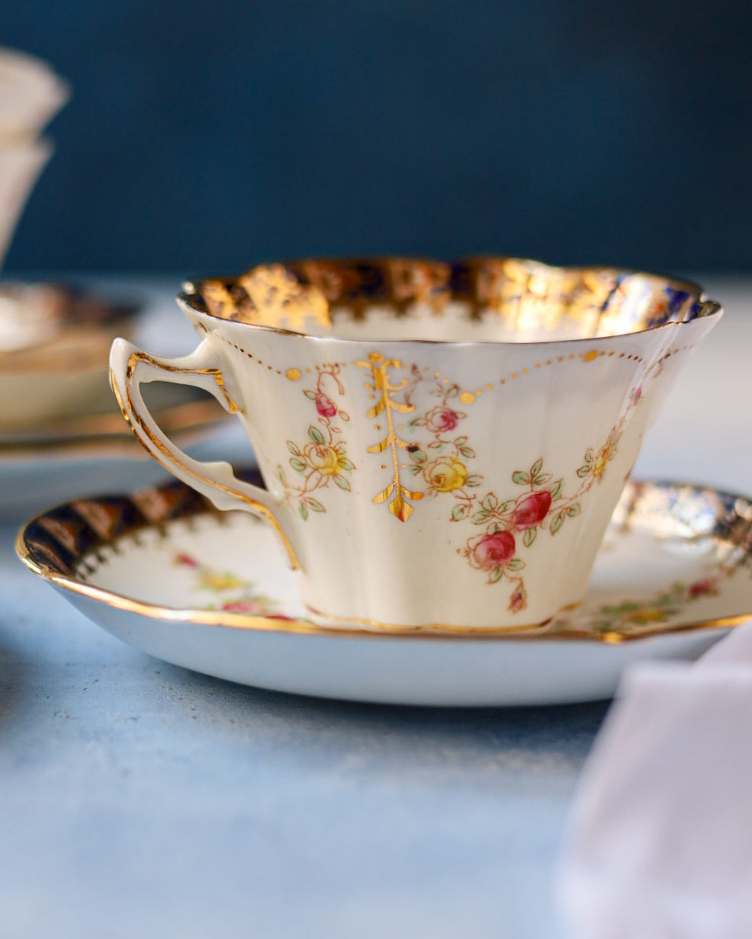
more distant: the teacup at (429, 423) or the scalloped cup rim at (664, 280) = The scalloped cup rim.
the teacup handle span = 1.8 inches.
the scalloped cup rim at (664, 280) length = 3.5 inches.
